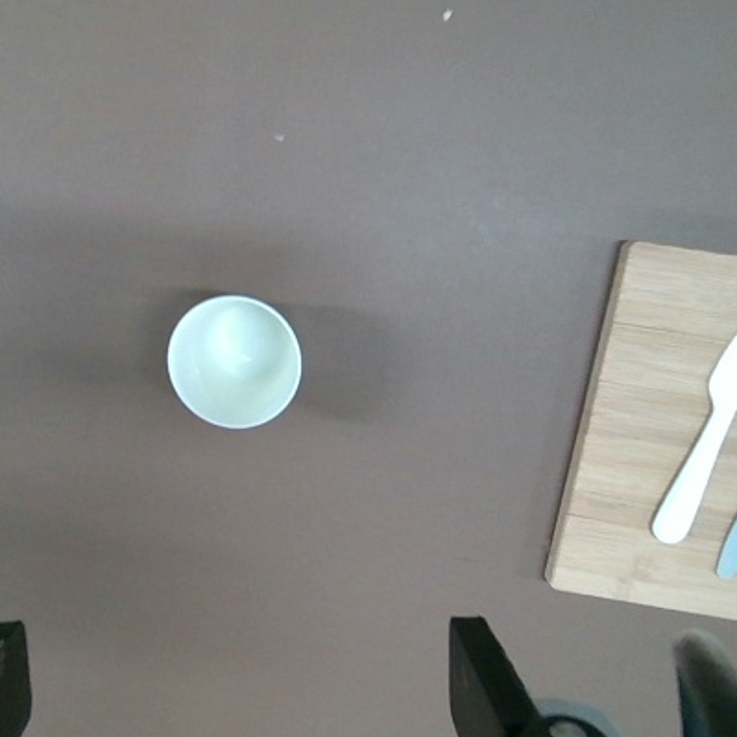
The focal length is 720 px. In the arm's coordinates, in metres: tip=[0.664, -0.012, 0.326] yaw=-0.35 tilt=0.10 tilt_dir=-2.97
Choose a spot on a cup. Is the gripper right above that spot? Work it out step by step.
Cup: pixel (233, 357)
Where the gripper would land: (308, 375)
Error right in the picture ≈ -0.049 m
Error up in the picture ≈ 0.014 m
Picture right, in the arm's axes = (cos(yaw), sin(yaw)) = (cos(-0.35), sin(-0.35)) = (0.939, -0.343)
Picture up, in the arm's axes = (-sin(yaw), cos(yaw)) = (0.343, 0.939)
Move = error right * picture right + error up * picture up = -0.049 * (0.939, -0.343) + 0.014 * (0.343, 0.939) = (-0.041, 0.030) m
Target = tip + move = (0.664, -0.012) + (-0.041, 0.030) = (0.623, 0.018) m
Length of the move = sqrt((-0.041)^2 + 0.030^2) = 0.051 m
Lined up (within 0.02 m)? 0.051 >= 0.02, so no
